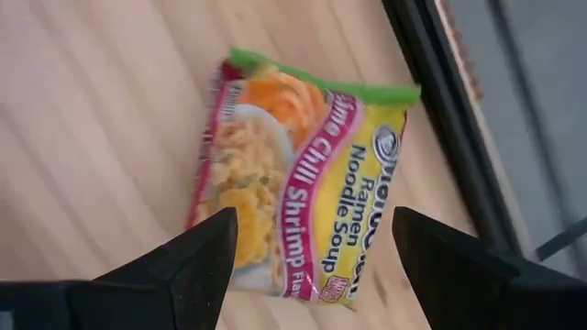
How far away does the yellow-green noodle packet seen at x=298, y=179 sit from the point where this was shot in inches?
Answer: 6.1
Gripper aimed at the yellow-green noodle packet seen at x=298, y=179, within 0.78 inches?
Answer: yes
